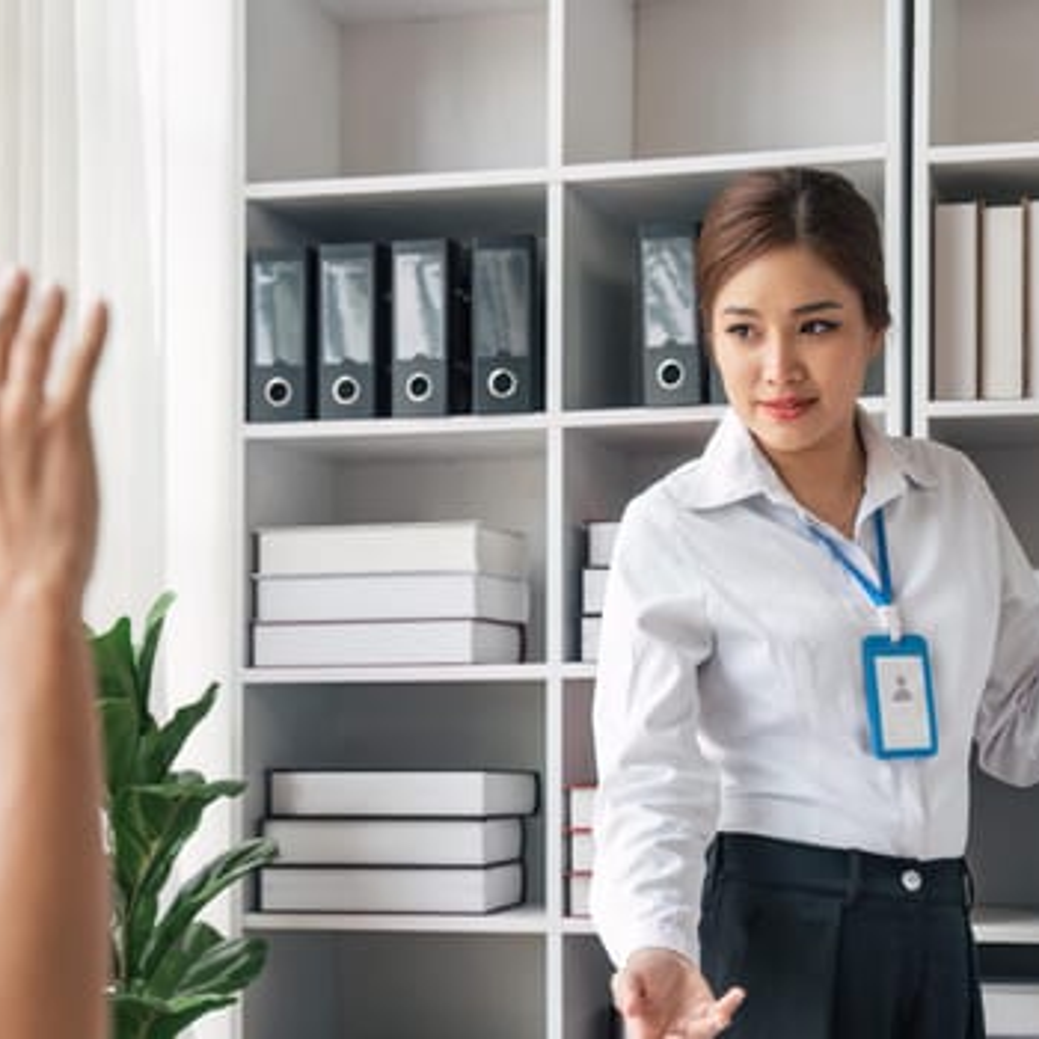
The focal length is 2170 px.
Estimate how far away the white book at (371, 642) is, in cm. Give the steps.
Edges: (252, 646), (523, 641)
Real span ≈ 39.1 cm
Apparent span = √((523 - 252)² + (646 - 641)²) = 271 px
Depth = focal length · real span / apparent span = 2170 · 39.1 / 271 = 313.1 cm
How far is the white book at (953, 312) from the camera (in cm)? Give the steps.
Edges: (957, 202), (954, 400)
Real span ≈ 26.9 cm
Apparent span = √((957 - 954)² + (400 - 202)²) = 198 px
Depth = focal length · real span / apparent span = 2170 · 26.9 / 198 = 294.8 cm
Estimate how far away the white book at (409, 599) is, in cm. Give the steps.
Edges: (255, 597), (531, 599)
Real span ≈ 39.8 cm
Apparent span = √((531 - 255)² + (599 - 597)²) = 276 px
Depth = focal length · real span / apparent span = 2170 · 39.8 / 276 = 312.9 cm
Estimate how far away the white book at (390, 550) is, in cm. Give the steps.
Edges: (255, 548), (525, 550)
Real span ≈ 39.0 cm
Apparent span = √((525 - 255)² + (550 - 548)²) = 270 px
Depth = focal length · real span / apparent span = 2170 · 39.0 / 270 = 313.4 cm
